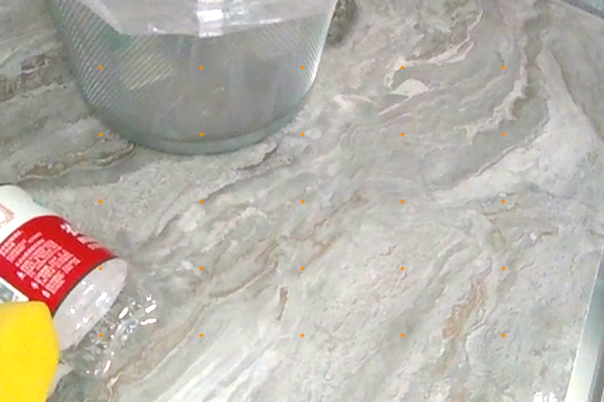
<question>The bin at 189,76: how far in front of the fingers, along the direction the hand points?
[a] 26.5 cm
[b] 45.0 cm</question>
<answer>[a]</answer>
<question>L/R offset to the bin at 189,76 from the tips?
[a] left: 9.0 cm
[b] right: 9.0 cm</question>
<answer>[a]</answer>
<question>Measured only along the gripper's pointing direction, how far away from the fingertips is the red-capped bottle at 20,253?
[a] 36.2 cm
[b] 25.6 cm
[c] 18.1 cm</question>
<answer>[c]</answer>
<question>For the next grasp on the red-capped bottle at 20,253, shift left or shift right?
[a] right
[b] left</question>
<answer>[b]</answer>
